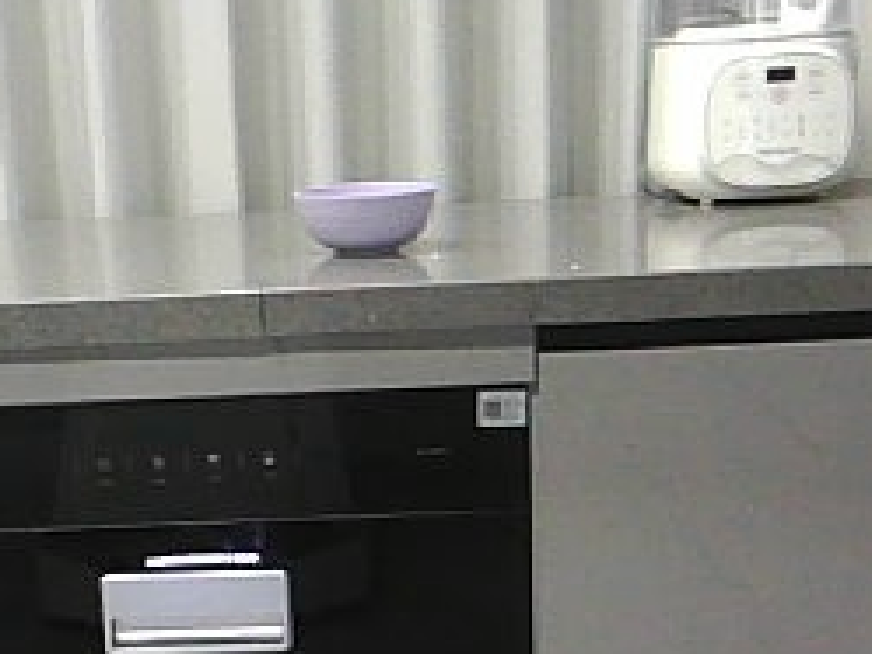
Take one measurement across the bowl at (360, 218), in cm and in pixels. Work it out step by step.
True size ≈ 10.9 cm
Opposite edges: (302, 218), (425, 218)
Size in pixels = 425 − 302 = 123 px
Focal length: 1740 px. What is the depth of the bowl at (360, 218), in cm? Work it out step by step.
Distance from the camera = focal length × true size ÷ size in pixels = 1740 × 10.9 ÷ 123 = 154.2 cm
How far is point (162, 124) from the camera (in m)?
2.03
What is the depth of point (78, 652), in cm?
151.5
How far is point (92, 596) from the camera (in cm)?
149.9
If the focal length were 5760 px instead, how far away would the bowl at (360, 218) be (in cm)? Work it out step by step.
Distance from the camera = focal length × true size ÷ size in pixels = 5760 × 10.9 ÷ 123 = 510.4 cm
